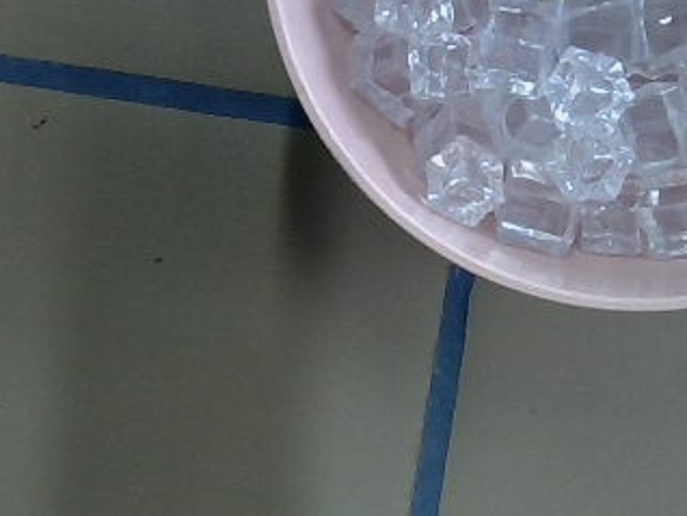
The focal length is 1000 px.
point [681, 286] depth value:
276mm.
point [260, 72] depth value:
368mm.
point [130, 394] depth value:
375mm.
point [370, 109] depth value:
315mm.
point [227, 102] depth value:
369mm.
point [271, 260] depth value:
370mm.
